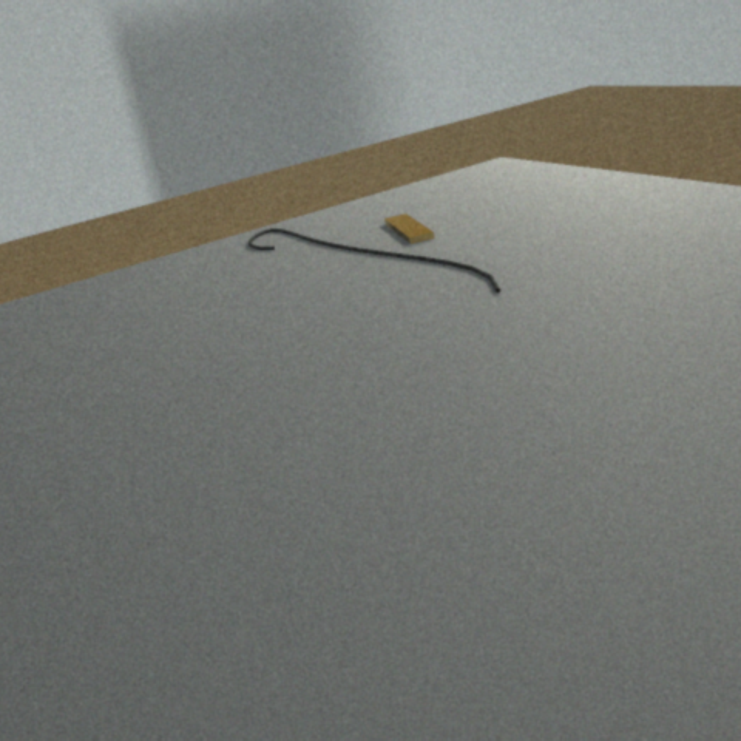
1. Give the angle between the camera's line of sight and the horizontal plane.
25 degrees.
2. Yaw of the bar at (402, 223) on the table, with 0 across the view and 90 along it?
75 degrees.
